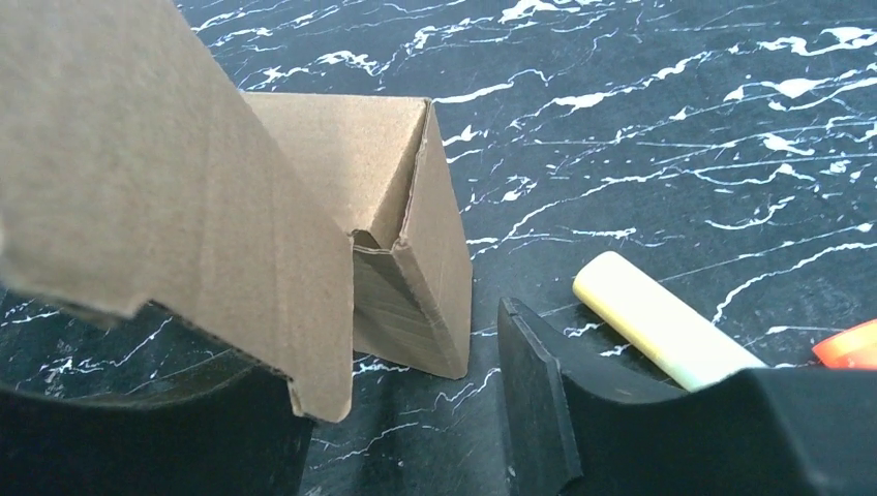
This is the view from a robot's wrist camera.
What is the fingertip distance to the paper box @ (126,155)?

Roughly 4.3 inches.

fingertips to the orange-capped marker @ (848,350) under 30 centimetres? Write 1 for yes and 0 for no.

1

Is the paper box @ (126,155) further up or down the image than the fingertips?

Up.

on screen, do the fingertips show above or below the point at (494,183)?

Below.

